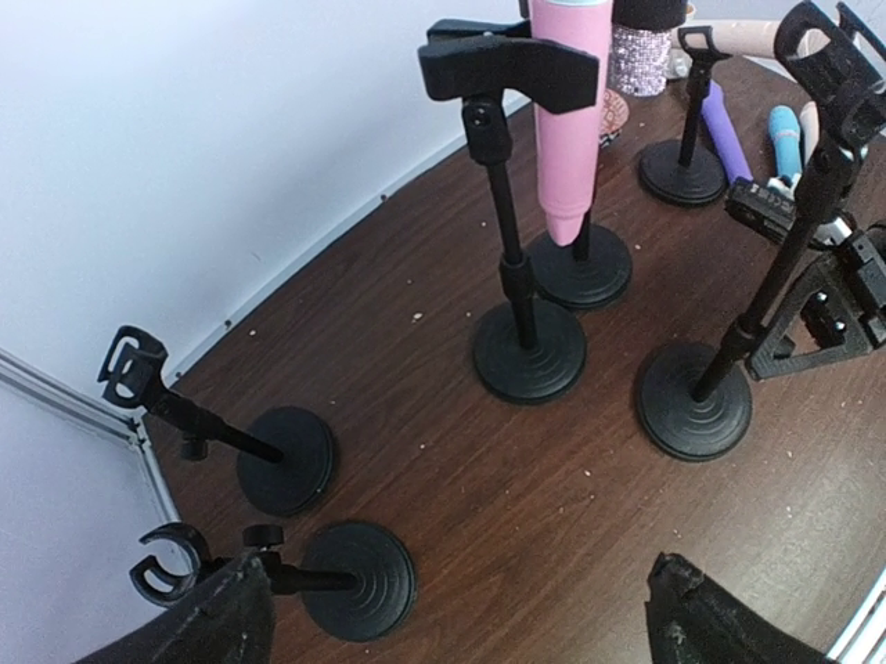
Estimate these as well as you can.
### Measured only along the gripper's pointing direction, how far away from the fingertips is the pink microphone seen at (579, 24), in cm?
12.2 cm more.

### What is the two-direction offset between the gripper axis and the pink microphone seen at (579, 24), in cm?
Move the gripper 4.5 cm right and 13.9 cm up.

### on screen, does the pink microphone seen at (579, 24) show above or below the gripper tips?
The pink microphone seen at (579, 24) appears above the gripper tips in the 2D image.

